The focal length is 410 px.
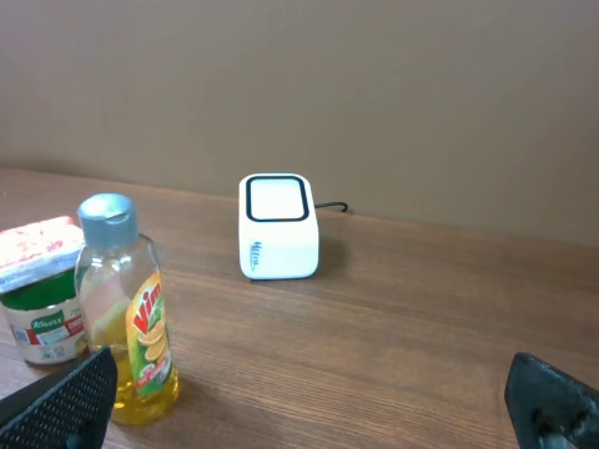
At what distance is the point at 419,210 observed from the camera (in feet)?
1.977

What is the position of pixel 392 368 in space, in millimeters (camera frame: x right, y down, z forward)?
(80, 123, 343)

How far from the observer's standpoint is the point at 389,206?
2.017 ft

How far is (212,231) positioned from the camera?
0.571 meters

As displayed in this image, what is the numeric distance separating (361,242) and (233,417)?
304mm

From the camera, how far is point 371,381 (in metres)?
0.330

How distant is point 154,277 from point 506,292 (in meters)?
0.377

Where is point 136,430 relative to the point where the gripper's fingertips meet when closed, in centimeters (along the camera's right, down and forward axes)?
(-11.7, 11.1, 19.3)

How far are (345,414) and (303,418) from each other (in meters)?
0.031

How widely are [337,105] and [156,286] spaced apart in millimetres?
398

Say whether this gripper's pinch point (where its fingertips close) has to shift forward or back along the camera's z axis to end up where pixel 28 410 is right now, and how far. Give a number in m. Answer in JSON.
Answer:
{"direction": "back", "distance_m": 0.027}

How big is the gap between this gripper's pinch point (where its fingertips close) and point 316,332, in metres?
0.297

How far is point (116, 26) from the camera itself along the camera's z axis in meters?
0.618

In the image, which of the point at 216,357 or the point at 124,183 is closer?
the point at 216,357

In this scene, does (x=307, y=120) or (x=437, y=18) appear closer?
(x=437, y=18)

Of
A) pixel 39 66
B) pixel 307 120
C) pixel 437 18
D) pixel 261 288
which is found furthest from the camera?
pixel 39 66

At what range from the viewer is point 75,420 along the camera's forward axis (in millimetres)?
81

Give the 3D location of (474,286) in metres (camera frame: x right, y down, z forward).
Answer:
(0.202, 0.071, 0.457)

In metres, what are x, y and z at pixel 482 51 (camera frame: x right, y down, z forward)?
(0.227, -0.214, 0.490)

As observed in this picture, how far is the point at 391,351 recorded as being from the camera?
14.25 inches

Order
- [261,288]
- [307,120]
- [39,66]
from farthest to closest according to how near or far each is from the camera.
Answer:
[39,66]
[307,120]
[261,288]

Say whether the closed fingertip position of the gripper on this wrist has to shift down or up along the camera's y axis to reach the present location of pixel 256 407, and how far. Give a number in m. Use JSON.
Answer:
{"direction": "down", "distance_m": 0.104}

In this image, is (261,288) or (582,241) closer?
(261,288)

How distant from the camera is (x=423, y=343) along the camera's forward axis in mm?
371

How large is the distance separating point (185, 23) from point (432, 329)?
528 millimetres

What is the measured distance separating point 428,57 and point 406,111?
0.237 ft

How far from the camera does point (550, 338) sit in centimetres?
37.8
